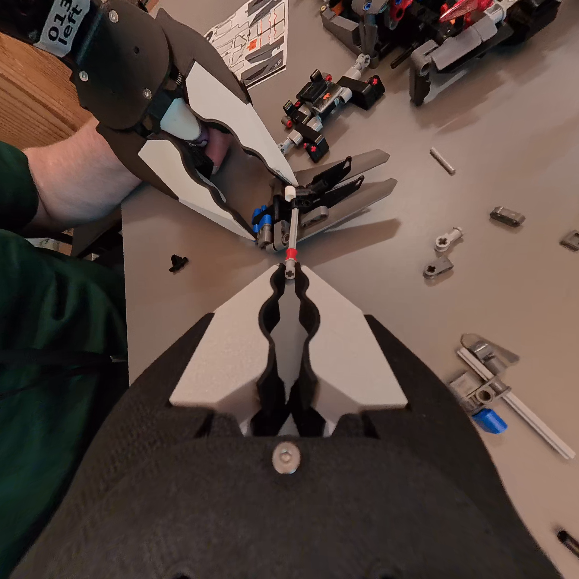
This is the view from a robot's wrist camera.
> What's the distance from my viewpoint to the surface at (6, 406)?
19.5 centimetres
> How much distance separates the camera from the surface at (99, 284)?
32.6 centimetres
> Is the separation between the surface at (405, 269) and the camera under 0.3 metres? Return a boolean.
true
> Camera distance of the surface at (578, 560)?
10.0 centimetres
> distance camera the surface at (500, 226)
14.0 centimetres
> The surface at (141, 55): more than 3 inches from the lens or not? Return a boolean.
true
